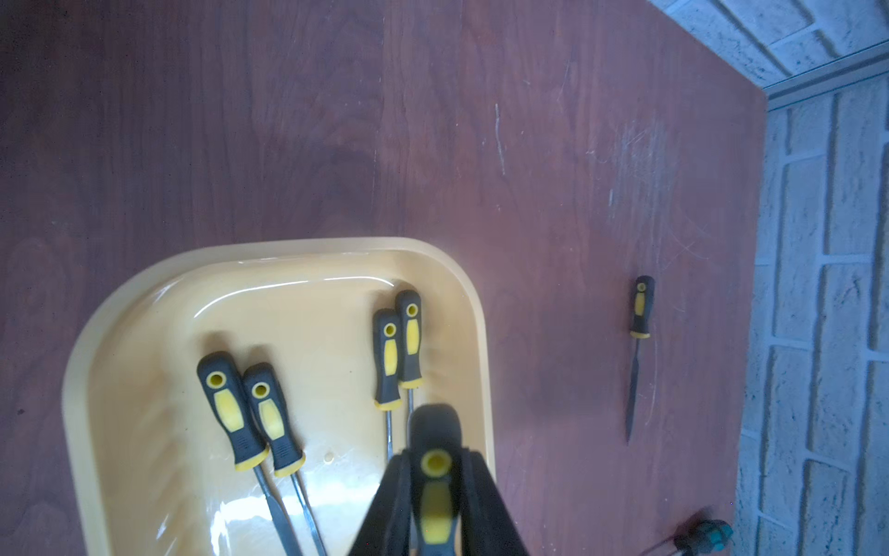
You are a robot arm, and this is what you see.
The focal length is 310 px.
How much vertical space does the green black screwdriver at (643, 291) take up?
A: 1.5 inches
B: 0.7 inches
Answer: B
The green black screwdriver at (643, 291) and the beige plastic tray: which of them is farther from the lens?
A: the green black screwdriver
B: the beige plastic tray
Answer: A
